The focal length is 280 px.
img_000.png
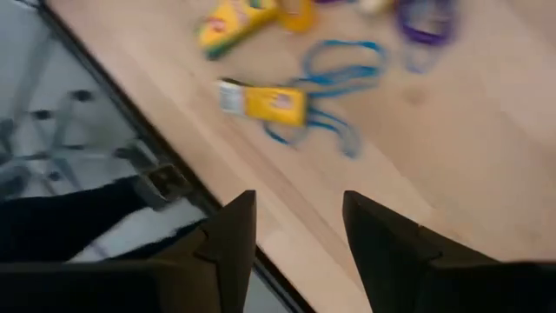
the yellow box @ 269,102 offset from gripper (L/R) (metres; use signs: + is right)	-0.017
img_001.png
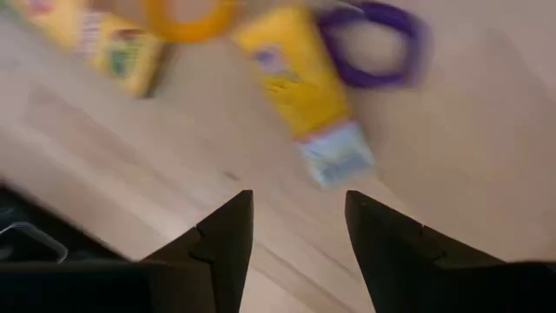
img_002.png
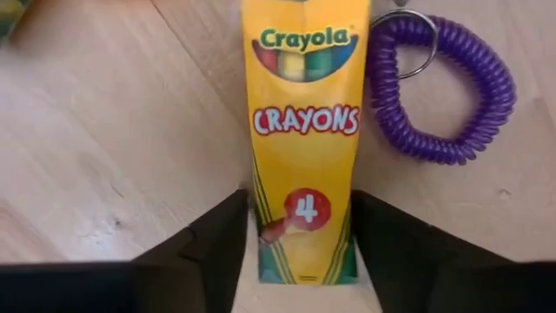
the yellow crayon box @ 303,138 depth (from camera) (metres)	0.084
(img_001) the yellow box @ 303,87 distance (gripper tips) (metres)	0.063
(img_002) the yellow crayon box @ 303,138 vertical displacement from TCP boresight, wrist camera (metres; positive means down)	-0.031
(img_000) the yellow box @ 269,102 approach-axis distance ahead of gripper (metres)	0.179
